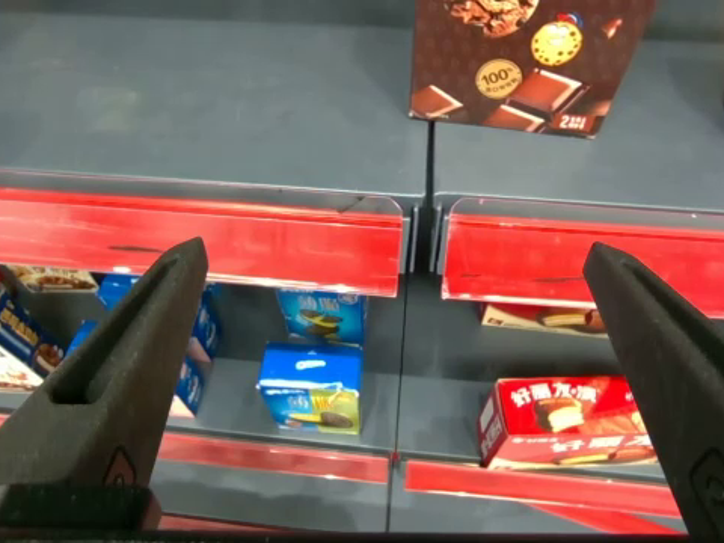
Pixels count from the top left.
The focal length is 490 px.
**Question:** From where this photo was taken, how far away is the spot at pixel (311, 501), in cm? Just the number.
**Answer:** 65.5

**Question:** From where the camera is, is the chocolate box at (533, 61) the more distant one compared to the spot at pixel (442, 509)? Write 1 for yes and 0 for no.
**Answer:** 0

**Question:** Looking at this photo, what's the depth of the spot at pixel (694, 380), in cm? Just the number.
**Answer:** 8.3

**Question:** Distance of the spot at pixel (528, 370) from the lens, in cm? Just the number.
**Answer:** 59.4

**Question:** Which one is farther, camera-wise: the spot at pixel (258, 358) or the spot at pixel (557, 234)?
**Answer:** spot at pixel (258, 358)

